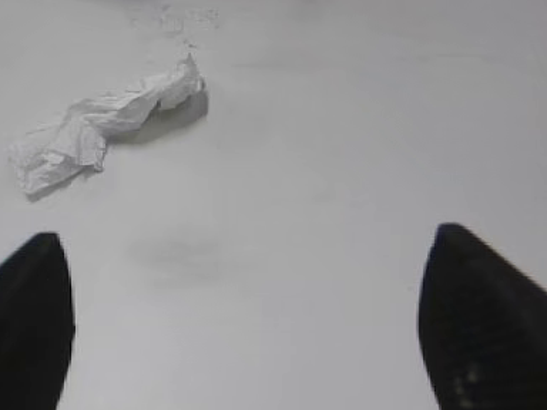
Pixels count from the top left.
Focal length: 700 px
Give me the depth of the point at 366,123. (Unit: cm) approx. 41.2 cm
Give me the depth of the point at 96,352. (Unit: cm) approx. 33.3 cm
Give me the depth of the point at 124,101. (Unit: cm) approx. 38.9 cm
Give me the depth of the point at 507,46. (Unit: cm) approx. 44.8 cm
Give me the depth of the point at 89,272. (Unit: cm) approx. 35.6 cm
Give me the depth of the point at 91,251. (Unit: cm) approx. 36.3 cm
